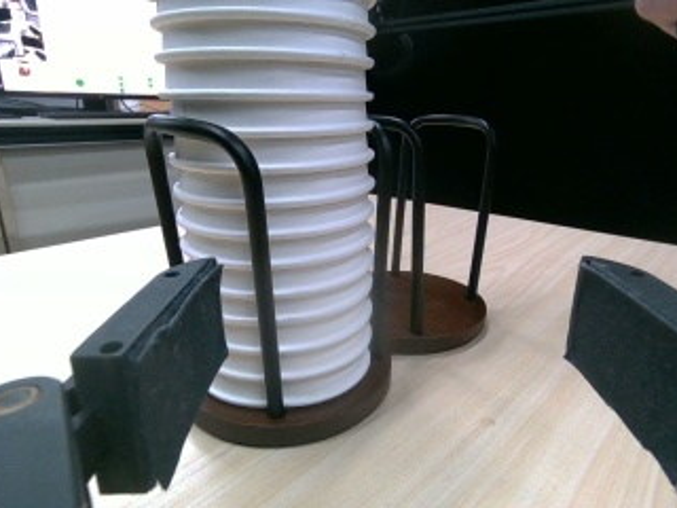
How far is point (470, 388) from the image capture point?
230 mm

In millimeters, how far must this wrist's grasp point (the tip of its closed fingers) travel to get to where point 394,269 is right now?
237

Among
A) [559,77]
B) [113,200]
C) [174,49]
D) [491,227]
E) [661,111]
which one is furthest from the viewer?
[113,200]

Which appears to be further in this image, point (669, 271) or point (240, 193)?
point (669, 271)

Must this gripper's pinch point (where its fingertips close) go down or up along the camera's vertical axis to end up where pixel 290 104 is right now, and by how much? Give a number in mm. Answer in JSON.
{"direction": "up", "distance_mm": 60}

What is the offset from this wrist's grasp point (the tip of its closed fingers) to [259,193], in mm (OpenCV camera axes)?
(-39, -28, 40)

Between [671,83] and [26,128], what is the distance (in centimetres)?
145.6

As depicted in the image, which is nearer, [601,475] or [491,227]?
[601,475]

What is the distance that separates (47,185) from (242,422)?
1449 millimetres

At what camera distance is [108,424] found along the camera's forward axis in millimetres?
63

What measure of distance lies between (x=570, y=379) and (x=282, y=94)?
201 millimetres

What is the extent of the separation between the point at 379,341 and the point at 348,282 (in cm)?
5.7

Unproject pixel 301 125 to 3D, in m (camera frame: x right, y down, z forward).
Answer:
(-0.013, -0.045, 0.163)

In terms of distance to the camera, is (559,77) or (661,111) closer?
(661,111)

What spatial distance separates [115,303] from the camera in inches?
13.15

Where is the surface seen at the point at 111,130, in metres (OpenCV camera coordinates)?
(-0.675, -0.368, 1.378)

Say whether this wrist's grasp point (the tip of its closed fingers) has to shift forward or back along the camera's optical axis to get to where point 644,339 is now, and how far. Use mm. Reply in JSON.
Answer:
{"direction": "back", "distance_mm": 45}

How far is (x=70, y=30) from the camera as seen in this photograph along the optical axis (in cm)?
154.0

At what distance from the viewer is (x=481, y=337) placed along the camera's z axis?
0.281 m

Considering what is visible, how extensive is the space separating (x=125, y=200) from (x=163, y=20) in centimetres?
152.3

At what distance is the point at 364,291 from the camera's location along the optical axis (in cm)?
20.7

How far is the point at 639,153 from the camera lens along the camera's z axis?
30.66 inches

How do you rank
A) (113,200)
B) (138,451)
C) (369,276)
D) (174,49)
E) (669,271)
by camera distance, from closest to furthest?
(138,451) < (174,49) < (369,276) < (669,271) < (113,200)

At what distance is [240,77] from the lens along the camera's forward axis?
156 mm

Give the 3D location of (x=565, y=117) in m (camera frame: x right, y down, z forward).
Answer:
(0.452, -0.271, 0.896)

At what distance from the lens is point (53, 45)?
1524mm

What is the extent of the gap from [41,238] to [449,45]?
1282mm
